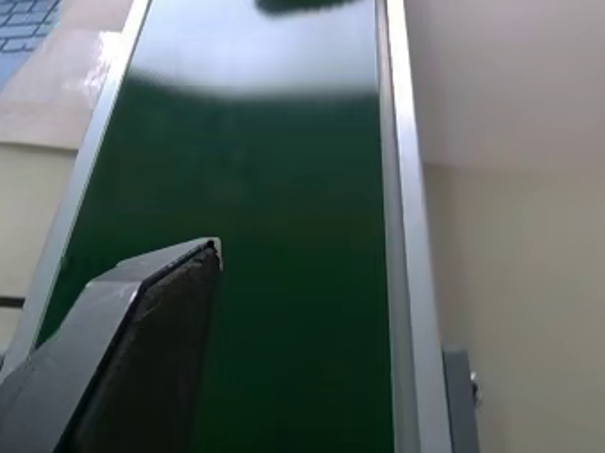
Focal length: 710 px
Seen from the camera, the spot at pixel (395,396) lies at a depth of 5.2 inches.
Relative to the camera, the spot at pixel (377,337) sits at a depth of 5.6 inches.
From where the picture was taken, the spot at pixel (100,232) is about 6.8 inches away.
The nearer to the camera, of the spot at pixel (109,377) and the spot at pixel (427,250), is the spot at pixel (109,377).
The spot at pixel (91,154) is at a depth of 7.6 inches.
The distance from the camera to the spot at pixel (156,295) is 3.2 inches.
